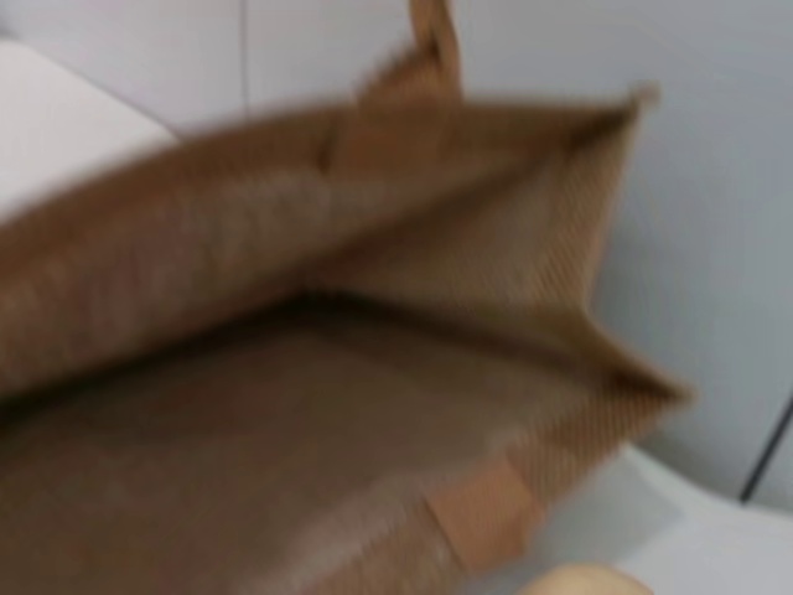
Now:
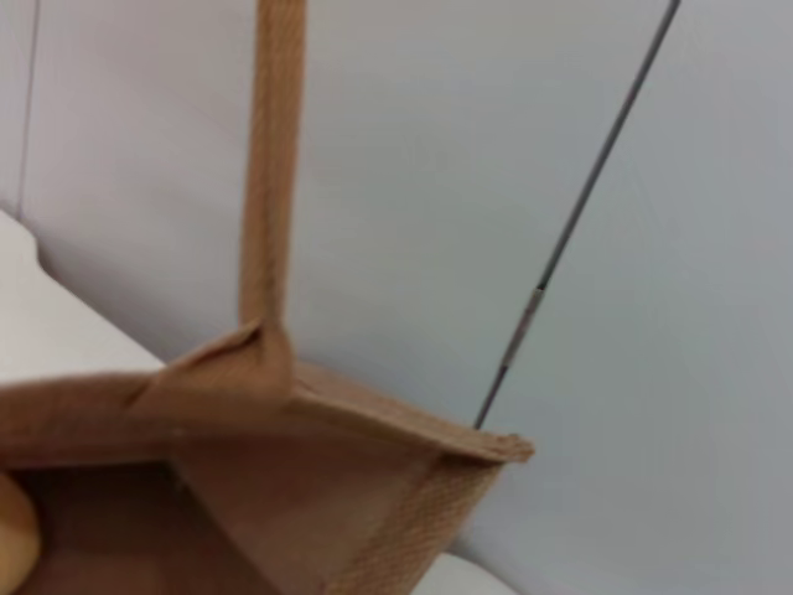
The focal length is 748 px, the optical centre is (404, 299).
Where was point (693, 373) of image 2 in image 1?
out of view
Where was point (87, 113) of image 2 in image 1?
[307, 45]
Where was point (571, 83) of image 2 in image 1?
out of view
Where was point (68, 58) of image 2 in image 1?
out of view
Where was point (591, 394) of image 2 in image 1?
out of view
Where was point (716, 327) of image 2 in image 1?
out of view
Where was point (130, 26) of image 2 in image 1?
out of view
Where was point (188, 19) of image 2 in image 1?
out of view
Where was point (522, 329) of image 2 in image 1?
out of view
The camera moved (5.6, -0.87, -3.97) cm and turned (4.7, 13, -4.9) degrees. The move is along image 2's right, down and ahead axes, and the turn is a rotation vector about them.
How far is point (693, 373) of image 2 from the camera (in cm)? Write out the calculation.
Same point in image 1: out of view, so can't triangulate
Depth by eye ≈ 32.4 cm
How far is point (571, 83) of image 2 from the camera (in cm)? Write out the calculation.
Same point in image 1: out of view, so can't triangulate
Depth by eye ≈ 33.5 cm
